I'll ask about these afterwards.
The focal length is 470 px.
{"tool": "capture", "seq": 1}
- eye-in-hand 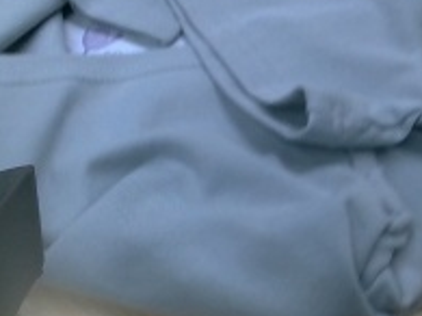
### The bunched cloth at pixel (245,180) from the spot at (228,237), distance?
0.023 m

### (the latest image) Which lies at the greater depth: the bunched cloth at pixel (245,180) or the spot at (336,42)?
The spot at (336,42)

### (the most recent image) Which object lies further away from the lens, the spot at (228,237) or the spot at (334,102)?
The spot at (334,102)

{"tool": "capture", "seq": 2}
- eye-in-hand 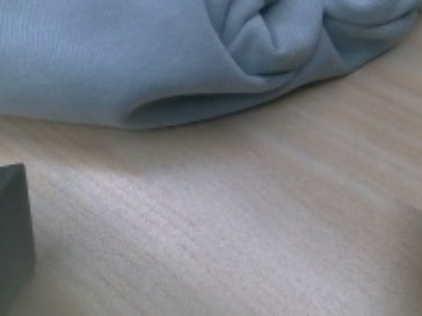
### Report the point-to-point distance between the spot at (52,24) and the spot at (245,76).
0.042 m

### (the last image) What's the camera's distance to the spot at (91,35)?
0.096 m

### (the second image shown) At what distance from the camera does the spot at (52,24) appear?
0.098 m

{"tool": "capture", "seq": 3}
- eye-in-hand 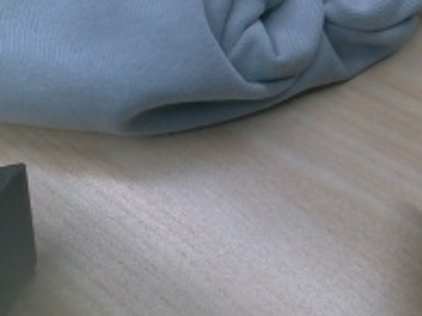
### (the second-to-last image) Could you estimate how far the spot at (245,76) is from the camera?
0.101 m

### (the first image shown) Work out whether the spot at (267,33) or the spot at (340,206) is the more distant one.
The spot at (267,33)

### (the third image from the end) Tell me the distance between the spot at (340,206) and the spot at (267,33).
0.112 m

